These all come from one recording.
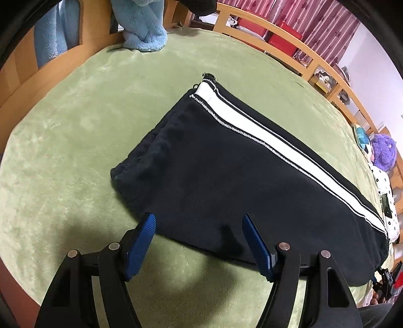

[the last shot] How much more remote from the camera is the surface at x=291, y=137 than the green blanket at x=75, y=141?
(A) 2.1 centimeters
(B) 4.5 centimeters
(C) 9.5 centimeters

C

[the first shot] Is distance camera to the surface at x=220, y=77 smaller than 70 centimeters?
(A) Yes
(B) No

A

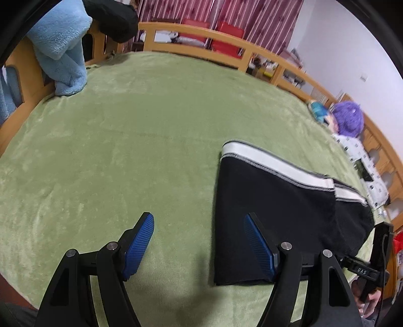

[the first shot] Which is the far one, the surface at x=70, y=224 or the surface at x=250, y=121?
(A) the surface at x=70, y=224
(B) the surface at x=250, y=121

B

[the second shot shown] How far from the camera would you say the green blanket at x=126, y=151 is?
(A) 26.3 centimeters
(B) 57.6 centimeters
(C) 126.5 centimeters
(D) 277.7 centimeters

A

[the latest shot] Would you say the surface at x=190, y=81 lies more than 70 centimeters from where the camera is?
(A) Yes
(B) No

B

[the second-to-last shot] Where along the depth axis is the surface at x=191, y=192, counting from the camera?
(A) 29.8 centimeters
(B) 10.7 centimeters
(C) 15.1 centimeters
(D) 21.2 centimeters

C

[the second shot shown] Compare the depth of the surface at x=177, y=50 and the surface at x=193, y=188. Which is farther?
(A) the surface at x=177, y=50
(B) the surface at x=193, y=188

A

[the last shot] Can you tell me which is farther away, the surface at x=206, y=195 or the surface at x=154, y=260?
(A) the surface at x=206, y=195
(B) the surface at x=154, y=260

A

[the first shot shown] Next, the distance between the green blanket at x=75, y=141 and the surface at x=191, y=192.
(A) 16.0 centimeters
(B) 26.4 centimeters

A

